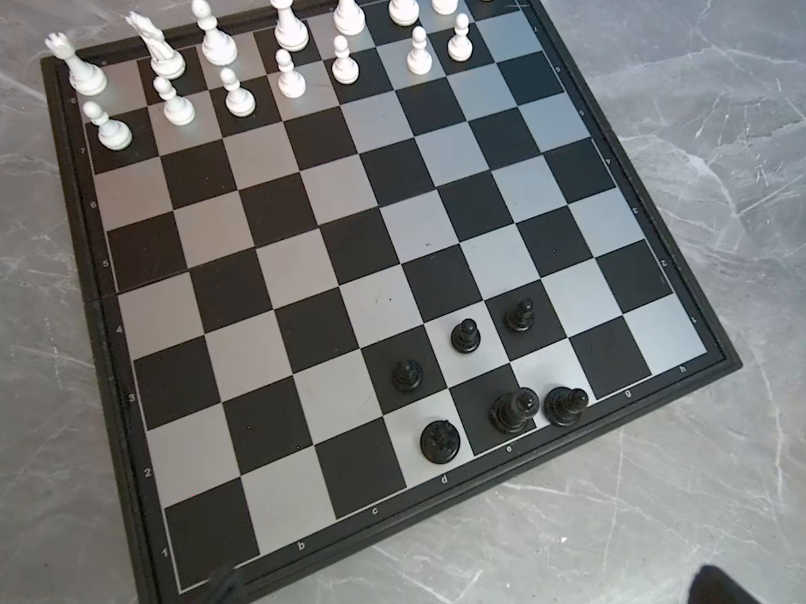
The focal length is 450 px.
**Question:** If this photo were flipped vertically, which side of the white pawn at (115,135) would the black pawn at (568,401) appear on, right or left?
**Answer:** Right

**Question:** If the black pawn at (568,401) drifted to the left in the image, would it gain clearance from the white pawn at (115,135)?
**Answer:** No

